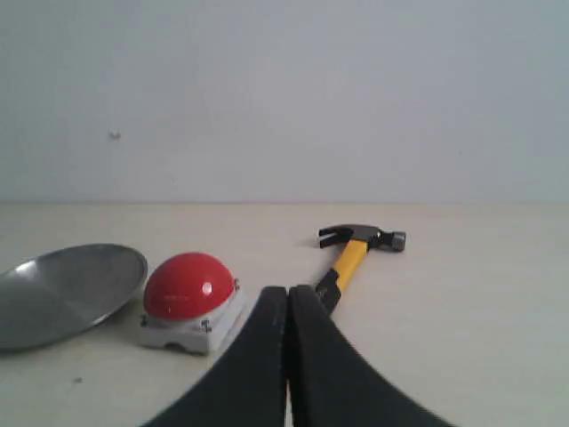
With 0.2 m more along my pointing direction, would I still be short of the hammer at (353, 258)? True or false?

true

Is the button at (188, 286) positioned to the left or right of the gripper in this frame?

left

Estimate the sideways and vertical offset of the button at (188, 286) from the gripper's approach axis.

left 0.089 m, down 0.156 m

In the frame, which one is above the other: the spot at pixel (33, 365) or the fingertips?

the fingertips

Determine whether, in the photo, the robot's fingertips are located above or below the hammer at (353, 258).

below

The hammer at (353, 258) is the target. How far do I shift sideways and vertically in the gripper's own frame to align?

right 0.086 m, down 0.176 m

